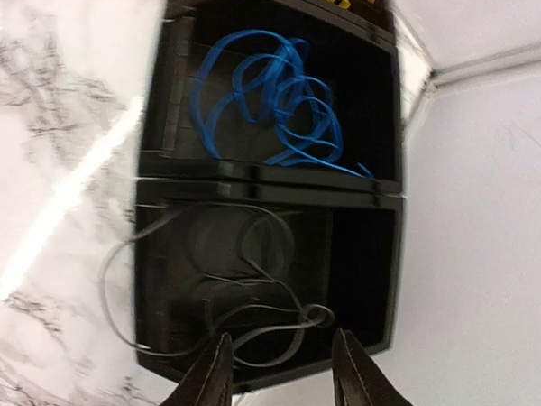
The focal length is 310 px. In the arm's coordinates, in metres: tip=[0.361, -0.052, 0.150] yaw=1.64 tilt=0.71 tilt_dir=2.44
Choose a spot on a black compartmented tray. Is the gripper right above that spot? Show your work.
Black compartmented tray: pixel (353, 58)
Going straight down, the gripper lands at: (183, 267)
Offset right in the image: about 0.119 m
Offset up in the image: about 0.162 m
Image right, in the arm's axes = (cos(yaw), sin(yaw)) = (cos(1.64), sin(1.64)) = (-0.069, 0.998)
Image up, in the arm's axes = (-sin(yaw), cos(yaw)) = (-0.998, -0.069)
Move = offset right * image right + offset up * image up = 0.119 * (-0.069, 0.998) + 0.162 * (-0.998, -0.069) = (-0.170, 0.108) m
Goal = tip + move = (0.361, -0.052) + (-0.170, 0.108) = (0.191, 0.056) m
Distance to move = sqrt((-0.170)^2 + 0.108^2) = 0.201 m
Lined up (within 0.02 m)? 0.201 >= 0.02, so no
